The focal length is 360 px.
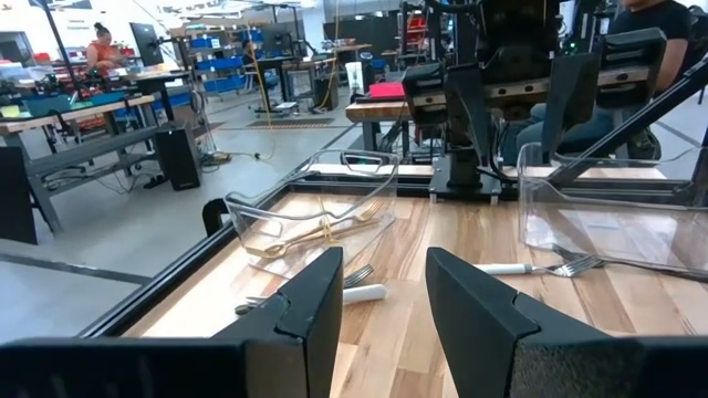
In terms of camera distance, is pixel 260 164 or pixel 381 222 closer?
pixel 381 222

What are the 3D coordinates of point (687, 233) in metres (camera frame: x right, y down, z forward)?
(0.385, 0.037, 0.412)

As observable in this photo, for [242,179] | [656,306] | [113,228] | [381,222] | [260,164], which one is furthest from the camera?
[260,164]

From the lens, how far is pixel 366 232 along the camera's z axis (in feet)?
1.91

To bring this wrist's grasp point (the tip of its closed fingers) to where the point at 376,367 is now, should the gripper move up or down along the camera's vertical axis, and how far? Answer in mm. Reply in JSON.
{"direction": "down", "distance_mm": 139}

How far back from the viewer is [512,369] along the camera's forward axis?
0.199ft

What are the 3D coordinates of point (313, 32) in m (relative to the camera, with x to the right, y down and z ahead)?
(-0.616, -2.444, 5.152)

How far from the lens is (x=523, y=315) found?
6.4 centimetres

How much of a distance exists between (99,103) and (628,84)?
3874mm

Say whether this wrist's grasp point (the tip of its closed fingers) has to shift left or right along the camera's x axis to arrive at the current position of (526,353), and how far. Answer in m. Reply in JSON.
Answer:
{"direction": "right", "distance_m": 0.017}

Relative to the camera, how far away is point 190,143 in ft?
11.05

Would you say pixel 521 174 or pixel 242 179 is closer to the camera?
pixel 521 174

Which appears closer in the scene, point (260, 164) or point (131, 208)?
point (131, 208)

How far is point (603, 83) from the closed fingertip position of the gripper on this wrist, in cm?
26.1

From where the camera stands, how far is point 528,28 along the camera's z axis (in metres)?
0.27

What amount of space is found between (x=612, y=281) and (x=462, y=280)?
0.45 metres

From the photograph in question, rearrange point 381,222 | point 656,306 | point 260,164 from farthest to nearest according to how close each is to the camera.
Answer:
point 260,164
point 381,222
point 656,306

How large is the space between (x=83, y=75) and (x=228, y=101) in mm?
2800

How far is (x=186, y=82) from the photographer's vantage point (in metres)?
4.10

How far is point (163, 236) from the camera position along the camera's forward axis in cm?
256.5

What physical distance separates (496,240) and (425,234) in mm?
104

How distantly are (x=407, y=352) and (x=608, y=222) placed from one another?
0.31m

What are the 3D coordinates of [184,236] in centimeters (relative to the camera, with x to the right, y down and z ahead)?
(-122.0, 24.2, 253.1)

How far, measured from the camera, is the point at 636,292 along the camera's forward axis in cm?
40.0

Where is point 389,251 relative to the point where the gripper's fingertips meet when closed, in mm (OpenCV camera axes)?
(39, 54, 419)

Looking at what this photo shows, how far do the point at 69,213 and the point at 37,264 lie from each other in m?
0.91

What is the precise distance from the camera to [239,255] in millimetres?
552
